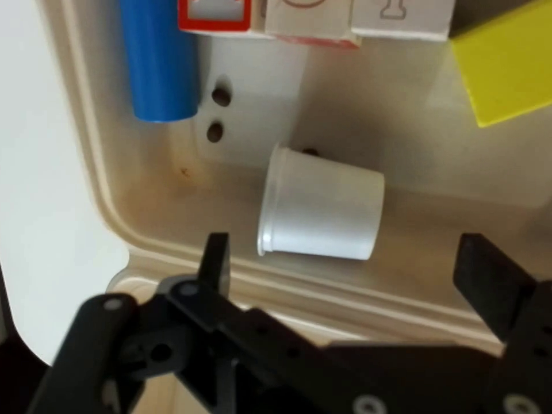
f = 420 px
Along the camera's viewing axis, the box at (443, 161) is 7.0 in out.
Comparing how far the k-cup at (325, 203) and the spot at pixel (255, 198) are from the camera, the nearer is the k-cup at (325, 203).
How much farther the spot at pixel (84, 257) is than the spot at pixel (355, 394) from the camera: 8.9 in.
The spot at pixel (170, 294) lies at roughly 4.4 in from the camera.
